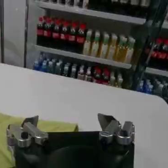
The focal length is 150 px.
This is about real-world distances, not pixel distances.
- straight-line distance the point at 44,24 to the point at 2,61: 1.1m.
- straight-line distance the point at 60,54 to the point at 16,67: 0.7m.
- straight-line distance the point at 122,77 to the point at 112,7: 0.6m.
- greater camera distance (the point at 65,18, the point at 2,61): The point at 2,61.
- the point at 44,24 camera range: 1.3m.
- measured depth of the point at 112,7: 1.2m.
